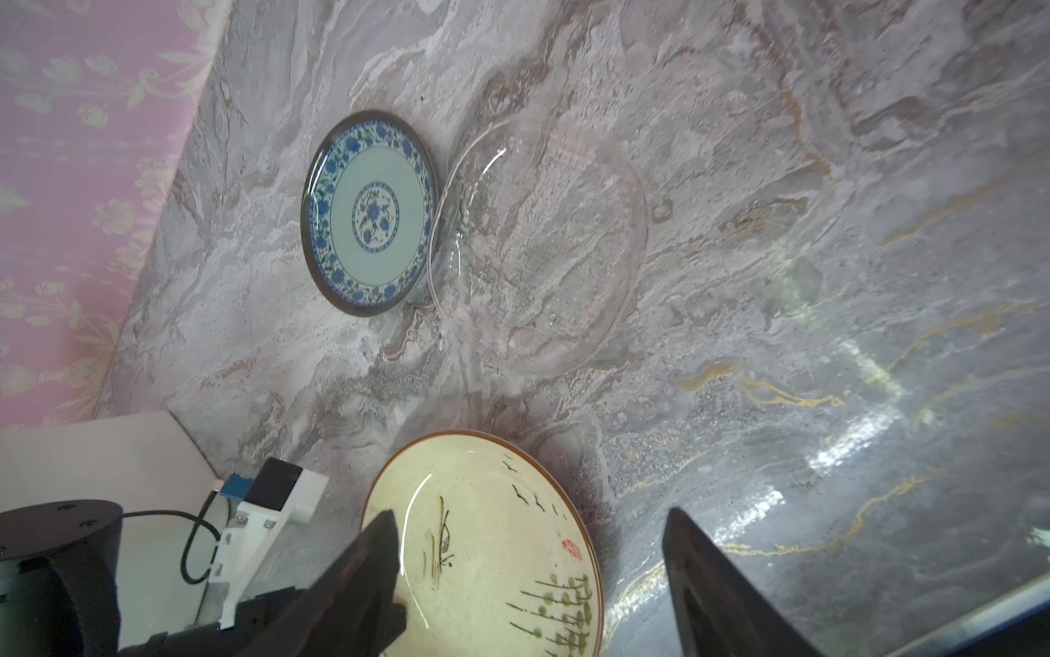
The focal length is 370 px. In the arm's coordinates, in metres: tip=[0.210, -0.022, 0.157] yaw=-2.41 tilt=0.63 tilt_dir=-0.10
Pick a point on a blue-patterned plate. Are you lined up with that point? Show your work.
Blue-patterned plate: pixel (369, 190)
Spot straight below the gripper: (630, 404)
Error right in the image ~ -0.212 m
Error up in the image ~ 0.150 m
Image right, in the arm's axes = (cos(yaw), sin(yaw)) = (cos(-2.41), sin(-2.41)) = (-0.744, -0.668)
Image up, in the arm's axes = (-sin(yaw), cos(yaw)) = (0.668, -0.744)
Move = error right * image right + error up * image up = -0.212 * (-0.744, -0.668) + 0.150 * (0.668, -0.744) = (0.258, 0.030) m
Target = tip + move = (0.210, -0.022) + (0.258, 0.030) = (0.468, 0.008) m
Distance to move = sqrt(0.258**2 + 0.030**2) = 0.260 m
Lined up (within 0.02 m)? 0.260 >= 0.02, so no
